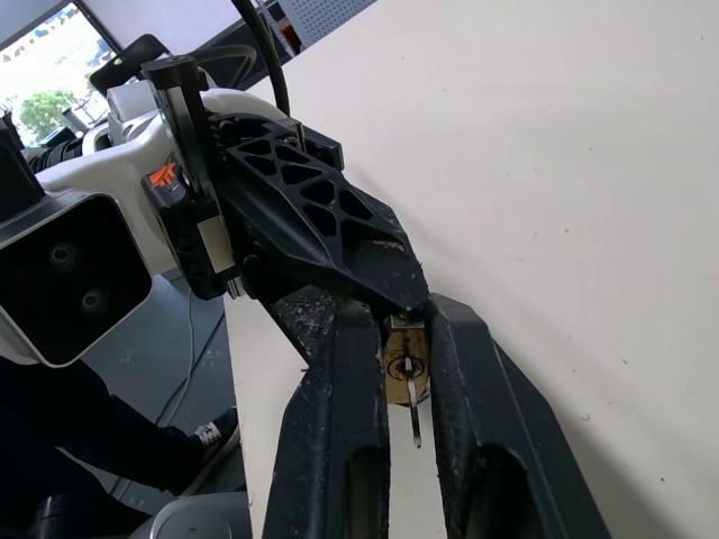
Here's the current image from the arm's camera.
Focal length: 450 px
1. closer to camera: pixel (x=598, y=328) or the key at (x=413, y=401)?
key at (x=413, y=401)
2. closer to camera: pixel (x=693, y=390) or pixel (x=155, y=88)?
pixel (x=155, y=88)
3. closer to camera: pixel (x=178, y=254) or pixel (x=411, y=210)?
pixel (x=178, y=254)
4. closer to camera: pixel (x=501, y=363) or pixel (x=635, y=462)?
pixel (x=501, y=363)
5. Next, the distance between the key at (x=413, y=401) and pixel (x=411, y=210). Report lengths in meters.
0.196
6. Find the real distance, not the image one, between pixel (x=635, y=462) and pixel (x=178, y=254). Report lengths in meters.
0.157
